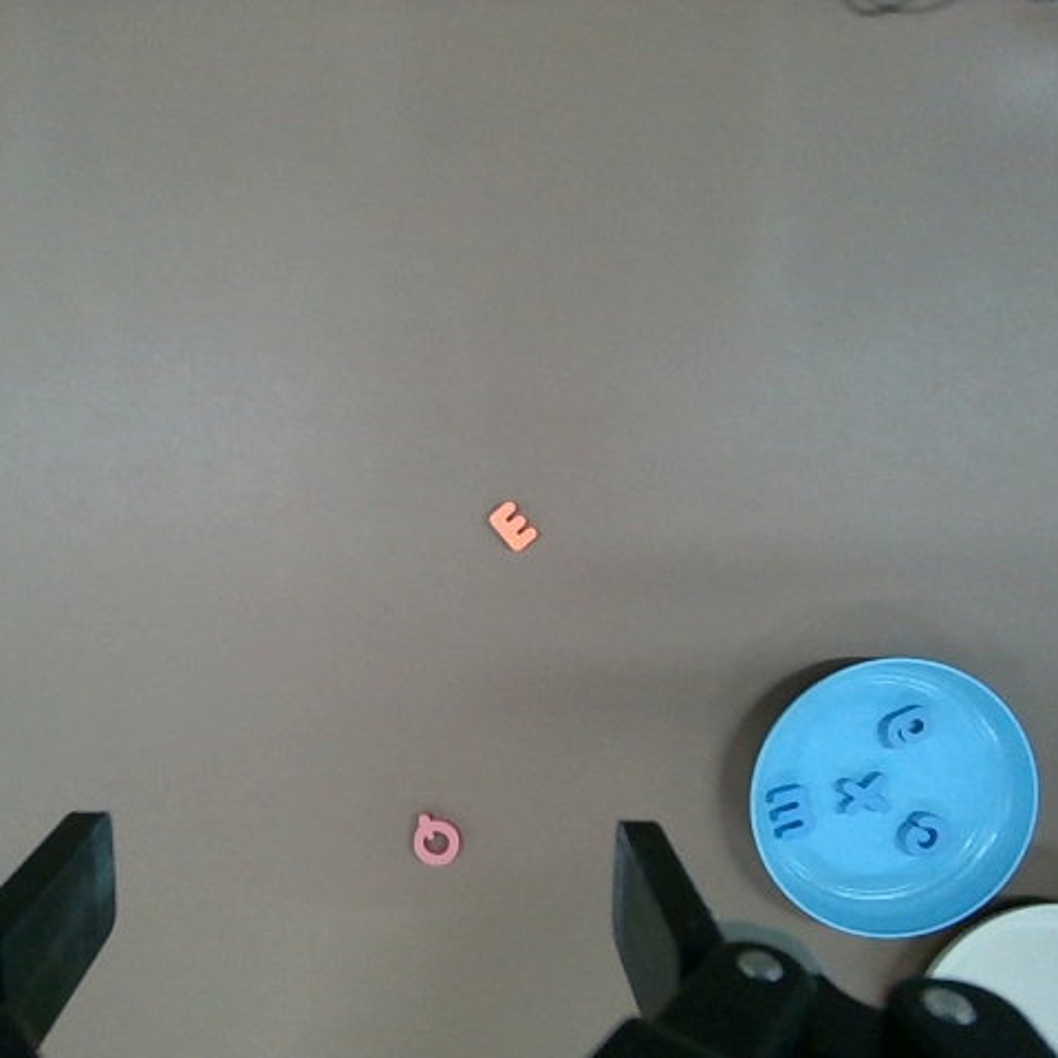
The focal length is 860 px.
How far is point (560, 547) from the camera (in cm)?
60.3
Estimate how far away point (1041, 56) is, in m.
0.579
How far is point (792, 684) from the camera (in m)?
0.607
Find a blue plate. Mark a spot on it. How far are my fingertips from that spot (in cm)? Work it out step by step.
Where the fingertips would meet: at (365, 861), depth ≈ 16.4 cm
Blue plate: at (893, 787), depth ≈ 60.4 cm
Forward = object depth − fingertip depth = 60.4 − 16.4 = 44.0 cm
Right of the fingertips ≈ 34.8 cm
Down from the fingertips ≈ 11.6 cm
Total distance = √(forward² + right² + down²) = √(44.0² + 34.8² + 11.6²) = 57.3 cm
